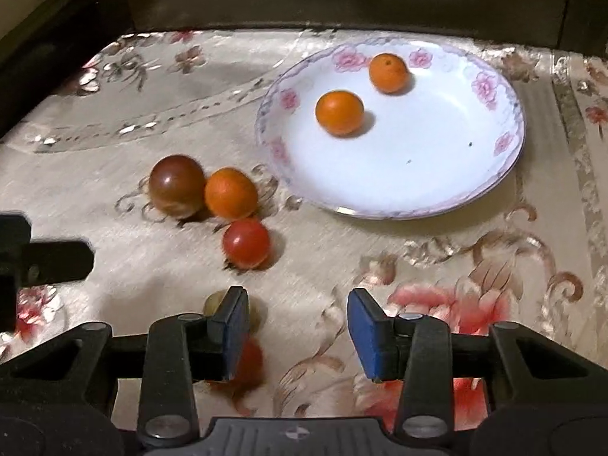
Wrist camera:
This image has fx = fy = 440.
- What distance is the white plate seen at [446, 177] from the camera at, in inches? A rough figure will do.
- 11 in
- How broad is the small red tomato seen at [246, 242], in inches? A rough figure will do.
- 1 in
- Compare the dark red tomato seen at [178, 186] with the floral cloth seen at [534, 266]: which one is closer to the camera?
- the floral cloth
